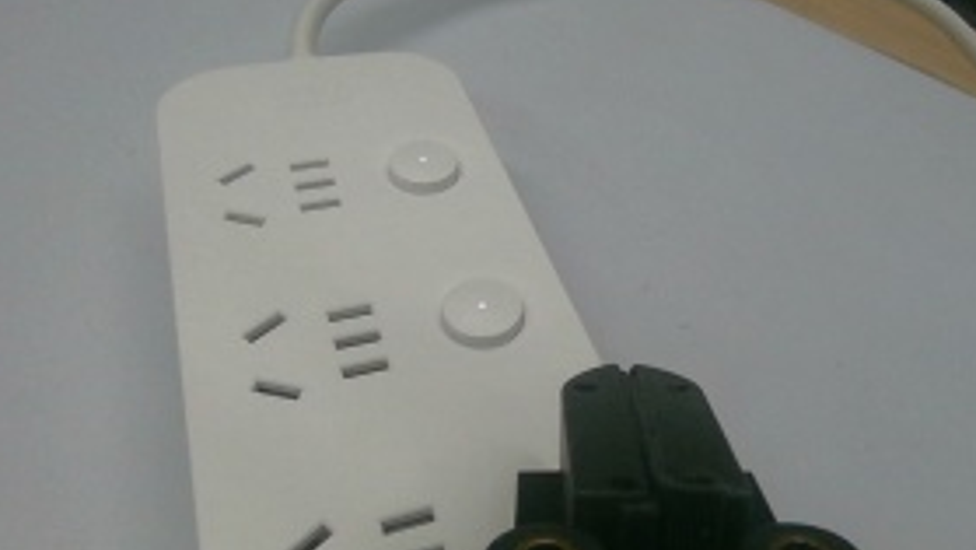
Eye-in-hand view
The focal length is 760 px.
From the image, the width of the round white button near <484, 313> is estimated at 1.4 centimeters.
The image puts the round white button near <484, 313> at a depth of 13.4 centimeters.
